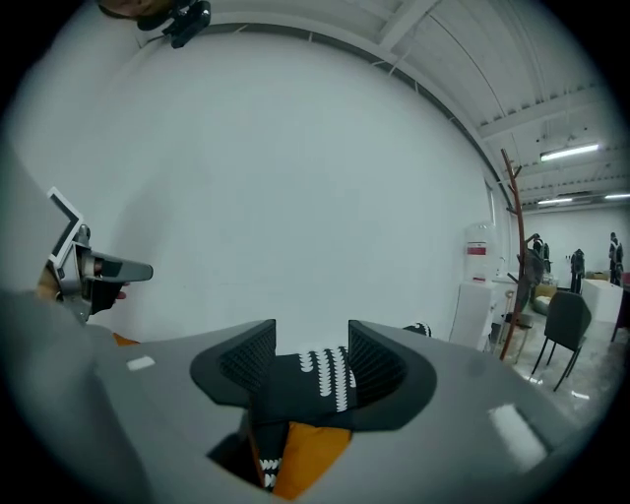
What is the distance between the camera and the point at (x=432, y=168)?
[1] 0.291 m [2] 0.803 m [3] 0.484 m [4] 1.334 m
Answer:
2
Quick one: depth of the point at (x=375, y=126)?
[1] 0.458 m [2] 0.318 m [3] 0.221 m [4] 0.659 m
Answer:
4
Estimate, in the real 3D scene, the distance from the point at (x=432, y=168) to the point at (x=446, y=243).
[1] 0.330 m [2] 0.535 m
Answer:
2
